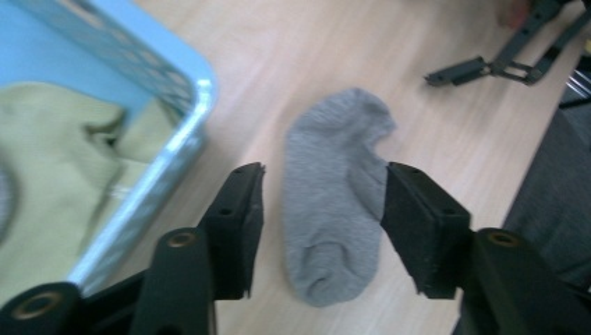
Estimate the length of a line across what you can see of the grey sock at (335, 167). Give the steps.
True size ≈ 14.5 cm
Edges: (319, 306), (345, 91)
Size in pixels = √((345 − 319)² + (306 − 91)²) = 217 px
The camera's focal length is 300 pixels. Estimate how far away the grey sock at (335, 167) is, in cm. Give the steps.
Distance from the camera = focal length × true size ÷ size in pixels = 300 × 14.5 ÷ 217 = 20.0 cm
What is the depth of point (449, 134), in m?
0.243
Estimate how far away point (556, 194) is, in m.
0.337
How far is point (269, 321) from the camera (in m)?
0.200
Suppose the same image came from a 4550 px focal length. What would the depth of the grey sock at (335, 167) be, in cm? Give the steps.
Distance from the camera = focal length × true size ÷ size in pixels = 4550 × 14.5 ÷ 217 = 304.0 cm
